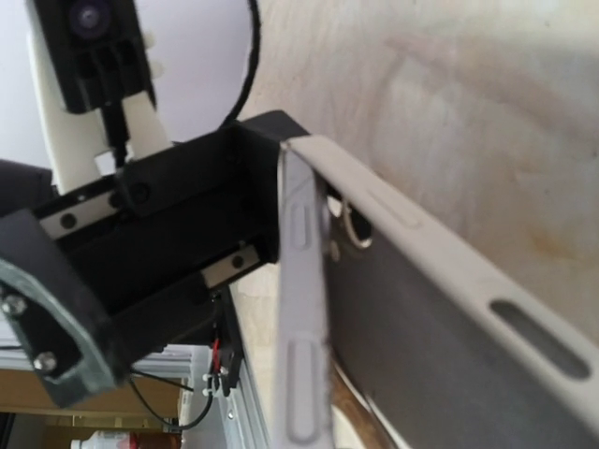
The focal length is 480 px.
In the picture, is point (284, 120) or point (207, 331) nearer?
point (284, 120)

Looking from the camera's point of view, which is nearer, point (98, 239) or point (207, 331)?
point (98, 239)

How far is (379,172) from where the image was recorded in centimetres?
22.8

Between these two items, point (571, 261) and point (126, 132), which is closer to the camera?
point (571, 261)

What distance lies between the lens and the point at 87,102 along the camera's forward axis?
0.516ft

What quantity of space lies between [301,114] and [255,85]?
0.189 metres

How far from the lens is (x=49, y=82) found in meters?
0.153

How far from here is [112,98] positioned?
0.535 ft

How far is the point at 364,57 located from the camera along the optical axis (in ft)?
0.837

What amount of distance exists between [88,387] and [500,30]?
0.173 m

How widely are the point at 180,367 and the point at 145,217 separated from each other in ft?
2.393

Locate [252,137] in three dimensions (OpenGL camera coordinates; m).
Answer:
(-0.016, 0.033, -0.177)

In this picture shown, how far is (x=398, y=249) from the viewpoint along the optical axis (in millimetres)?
85

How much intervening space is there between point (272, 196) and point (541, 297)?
0.341 ft

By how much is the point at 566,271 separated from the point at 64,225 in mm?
166

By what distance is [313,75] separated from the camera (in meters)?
0.337

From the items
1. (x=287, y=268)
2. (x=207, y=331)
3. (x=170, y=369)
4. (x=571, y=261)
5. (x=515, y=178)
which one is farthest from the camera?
(x=170, y=369)

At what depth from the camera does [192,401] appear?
0.783 metres

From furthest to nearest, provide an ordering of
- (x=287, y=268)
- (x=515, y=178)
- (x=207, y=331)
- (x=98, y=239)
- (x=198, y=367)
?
(x=198, y=367) > (x=207, y=331) > (x=98, y=239) > (x=515, y=178) > (x=287, y=268)

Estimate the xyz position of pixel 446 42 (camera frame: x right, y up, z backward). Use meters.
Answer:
(0.061, 0.073, -0.180)

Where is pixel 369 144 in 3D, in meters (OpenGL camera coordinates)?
(0.038, 0.041, -0.242)

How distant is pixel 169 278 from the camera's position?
18.5 cm

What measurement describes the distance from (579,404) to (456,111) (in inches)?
5.56
